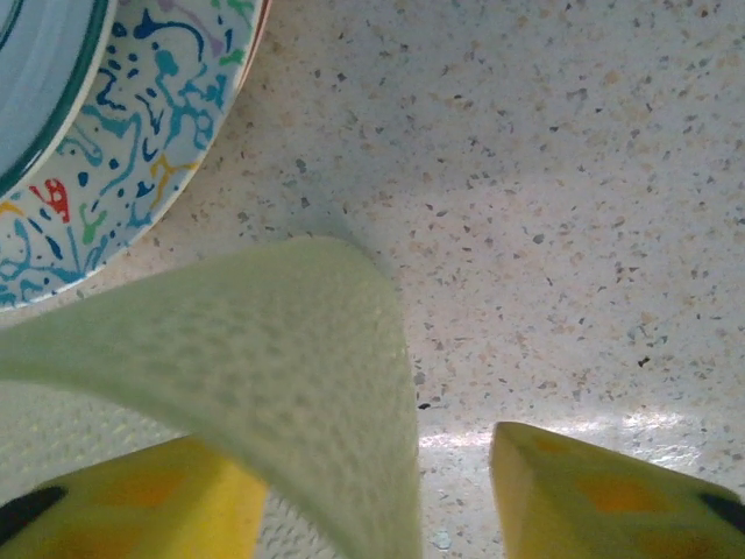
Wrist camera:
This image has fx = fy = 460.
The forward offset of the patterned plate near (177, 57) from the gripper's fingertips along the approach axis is 72 millimeters.
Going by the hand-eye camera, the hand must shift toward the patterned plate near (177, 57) up.
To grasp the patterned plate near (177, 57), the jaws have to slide left.
